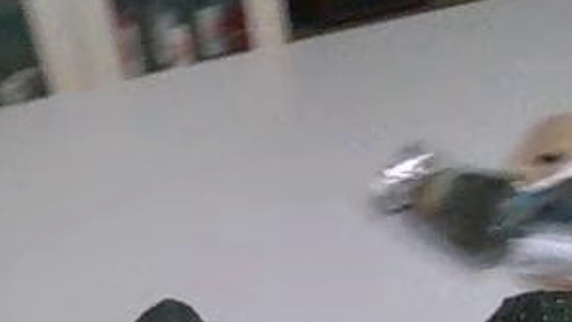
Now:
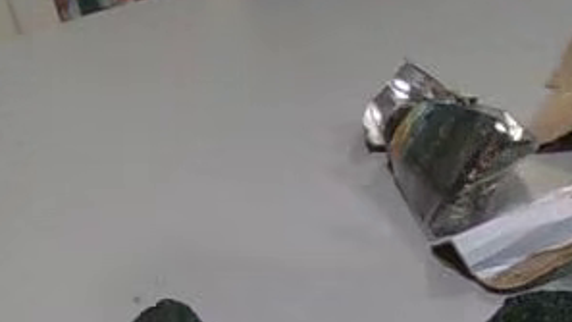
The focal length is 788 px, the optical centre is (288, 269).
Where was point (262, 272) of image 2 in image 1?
[269, 284]
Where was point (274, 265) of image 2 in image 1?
[278, 279]
